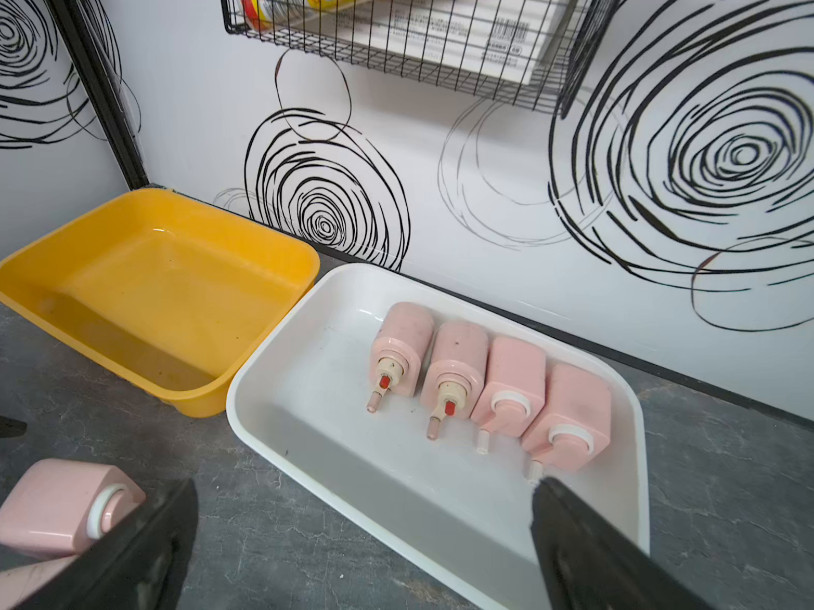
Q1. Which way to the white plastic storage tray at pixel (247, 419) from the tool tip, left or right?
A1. left

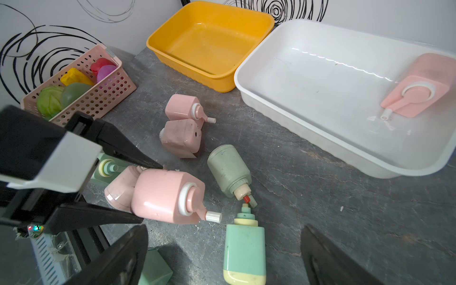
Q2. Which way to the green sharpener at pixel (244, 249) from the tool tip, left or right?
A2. right

